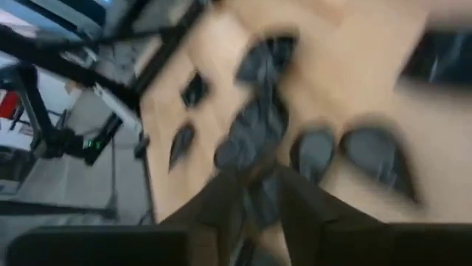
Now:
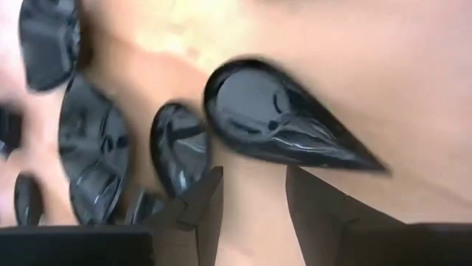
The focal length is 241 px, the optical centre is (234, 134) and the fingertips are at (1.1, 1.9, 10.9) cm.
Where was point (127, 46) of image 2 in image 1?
[305, 82]
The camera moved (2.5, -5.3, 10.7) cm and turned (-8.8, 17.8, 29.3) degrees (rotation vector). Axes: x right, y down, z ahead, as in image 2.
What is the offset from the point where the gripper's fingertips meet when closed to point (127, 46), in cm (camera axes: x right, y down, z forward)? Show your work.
Same point in image 1: (305, 82)
Lens distortion: small
Corrected for the turn = (305, 82) rotated by (8.8, -17.8, -29.3) degrees = (188, 34)
Shift in x = 188 - 127 = 61 px
Pixels from centre = 188 - 234 = -46 px
Depth = (focal length * move right - pixels from centre * move ahead) / shift = (241 * 2.5 - (-46) * 10.7) / 61 = (602.5 - (-492.2)) / 61 = 1094.7 / 61 = 17.9 cm
Right of the camera = (x - centre x) * depth / focal length = (127 - 234) * 17.9 / 241 = -7.9 cm
Down from the camera = (y - centre y) * depth / focal length = (46 - 134) * 17.9 / 241 = -6.5 cm
Offset = (right, down, depth) - fingertips = (-7.9, -6.5, 17.9) - (1.1, 1.9, 10.9) = (-9.0, -8.4, 7.0) cm
Between the fingers? no
